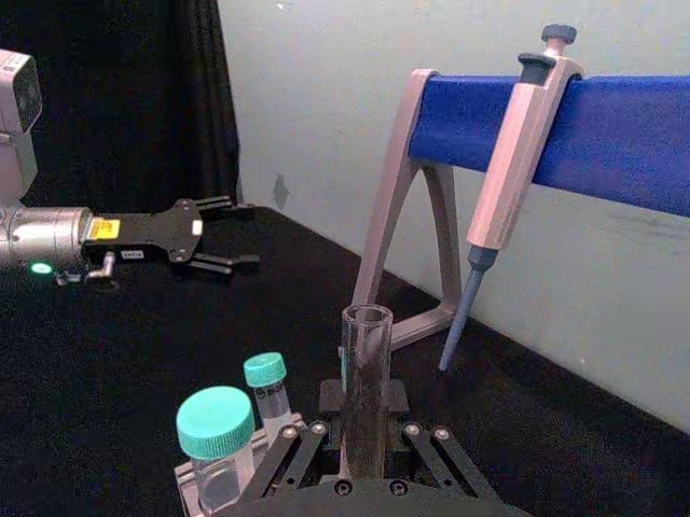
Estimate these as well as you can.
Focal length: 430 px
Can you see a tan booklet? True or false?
False.
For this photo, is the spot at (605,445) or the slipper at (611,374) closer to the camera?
Not in frame.
Please report how much more distance separates the camera from the spot at (561,333) than from the tube at (366,377). (in centimetres)
28.3 cm.
